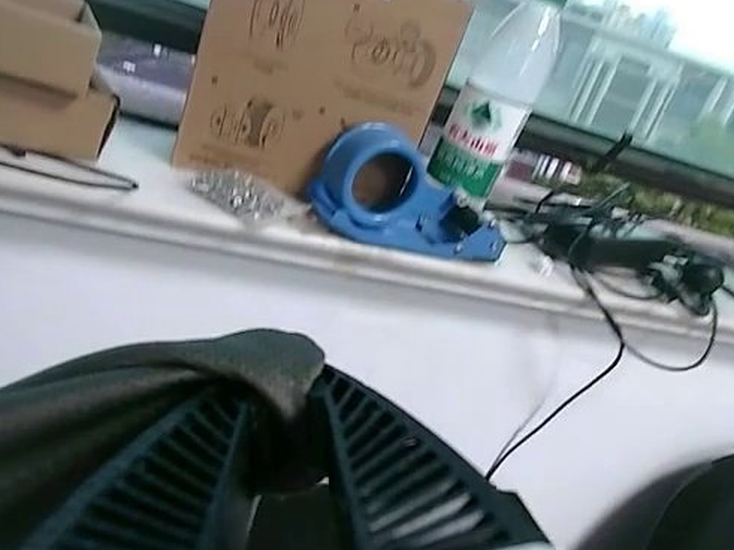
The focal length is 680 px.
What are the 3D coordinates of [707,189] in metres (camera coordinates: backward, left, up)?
(-0.949, -0.457, 0.116)

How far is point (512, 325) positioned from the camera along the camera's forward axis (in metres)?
0.638

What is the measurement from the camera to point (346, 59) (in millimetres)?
525

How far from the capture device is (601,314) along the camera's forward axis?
651mm

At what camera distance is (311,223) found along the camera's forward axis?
53.9 cm

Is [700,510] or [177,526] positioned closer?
[177,526]

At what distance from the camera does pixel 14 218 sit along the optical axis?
1.507 feet

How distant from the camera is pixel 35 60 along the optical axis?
1.388 ft

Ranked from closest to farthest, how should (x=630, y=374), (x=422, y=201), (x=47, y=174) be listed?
(x=47, y=174)
(x=422, y=201)
(x=630, y=374)

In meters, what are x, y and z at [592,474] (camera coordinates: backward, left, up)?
(-0.772, -0.246, -0.219)

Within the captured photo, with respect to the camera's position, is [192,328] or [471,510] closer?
[471,510]

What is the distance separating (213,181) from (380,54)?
0.539ft

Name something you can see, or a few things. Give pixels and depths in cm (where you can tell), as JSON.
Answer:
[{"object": "plastic bottle", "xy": [492, 94], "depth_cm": 58.8}, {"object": "shirt", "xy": [30, 446]}, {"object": "blue tape dispenser", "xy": [396, 193], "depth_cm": 58.1}, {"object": "white ledge", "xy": [78, 218], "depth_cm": 46.1}]

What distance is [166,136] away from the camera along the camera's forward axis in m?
0.598

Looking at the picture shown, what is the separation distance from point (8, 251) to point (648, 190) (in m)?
0.777

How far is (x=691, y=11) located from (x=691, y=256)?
1.147 feet

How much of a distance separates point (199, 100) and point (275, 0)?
0.094 metres

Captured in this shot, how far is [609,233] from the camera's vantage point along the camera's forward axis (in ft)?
2.271
